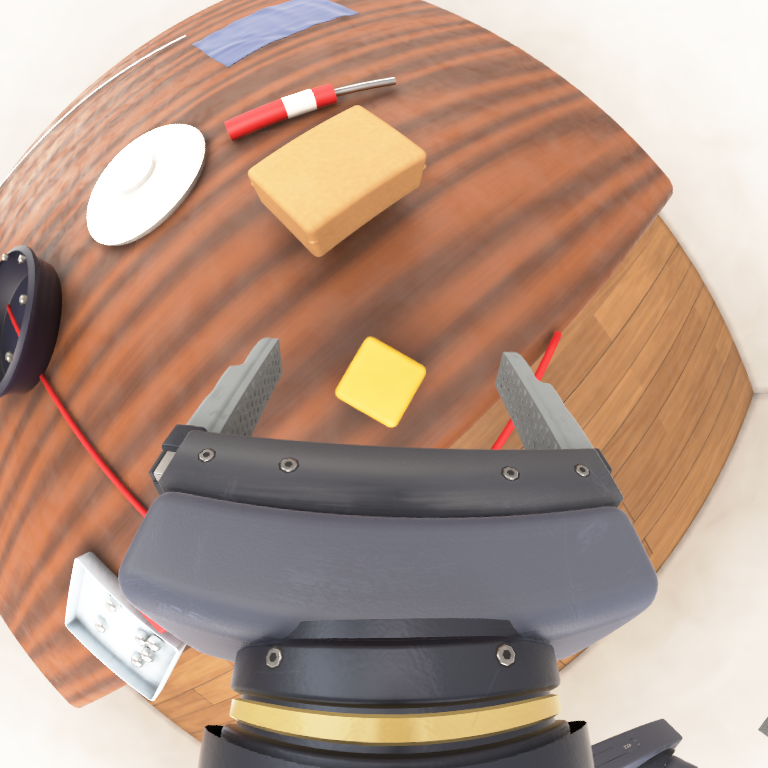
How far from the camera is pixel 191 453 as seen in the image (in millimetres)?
70

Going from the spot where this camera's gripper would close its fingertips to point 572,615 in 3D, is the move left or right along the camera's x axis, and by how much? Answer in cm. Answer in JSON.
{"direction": "right", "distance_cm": 2.9}

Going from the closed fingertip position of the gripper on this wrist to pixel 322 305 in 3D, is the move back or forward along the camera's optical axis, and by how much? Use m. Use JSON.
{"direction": "forward", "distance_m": 0.119}

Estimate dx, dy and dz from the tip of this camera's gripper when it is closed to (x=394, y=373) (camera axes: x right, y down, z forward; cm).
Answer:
(0.4, 0.4, 6.8)

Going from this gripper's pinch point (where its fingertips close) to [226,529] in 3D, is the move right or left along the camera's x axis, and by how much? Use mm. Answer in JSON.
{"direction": "left", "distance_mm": 33}

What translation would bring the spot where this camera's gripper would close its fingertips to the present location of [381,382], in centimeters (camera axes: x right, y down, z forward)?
(-0.5, 1.0, 6.7)

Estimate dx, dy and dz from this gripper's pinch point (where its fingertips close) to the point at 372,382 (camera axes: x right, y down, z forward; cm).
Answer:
(-1.1, 1.0, 6.7)

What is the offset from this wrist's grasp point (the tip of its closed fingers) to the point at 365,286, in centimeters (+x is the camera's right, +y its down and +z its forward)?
(-2.0, -7.5, 12.2)

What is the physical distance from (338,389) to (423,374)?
0.198 ft

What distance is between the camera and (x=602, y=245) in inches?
11.80

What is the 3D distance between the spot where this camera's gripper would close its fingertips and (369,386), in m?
0.07

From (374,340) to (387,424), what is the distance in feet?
0.20

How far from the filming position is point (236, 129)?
0.27 m

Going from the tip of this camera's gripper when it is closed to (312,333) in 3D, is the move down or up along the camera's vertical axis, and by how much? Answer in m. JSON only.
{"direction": "up", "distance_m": 0.032}

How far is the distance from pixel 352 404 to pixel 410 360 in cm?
5.1

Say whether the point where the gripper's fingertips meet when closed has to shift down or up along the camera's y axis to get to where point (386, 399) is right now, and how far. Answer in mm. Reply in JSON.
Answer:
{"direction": "down", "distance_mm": 22}

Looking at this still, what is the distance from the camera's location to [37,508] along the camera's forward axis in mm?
252

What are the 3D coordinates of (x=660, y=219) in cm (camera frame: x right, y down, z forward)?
(139.4, -82.9, 112.8)

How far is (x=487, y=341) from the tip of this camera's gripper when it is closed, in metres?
0.15

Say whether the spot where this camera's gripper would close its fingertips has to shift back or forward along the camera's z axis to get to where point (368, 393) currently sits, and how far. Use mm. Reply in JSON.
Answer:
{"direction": "forward", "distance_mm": 66}
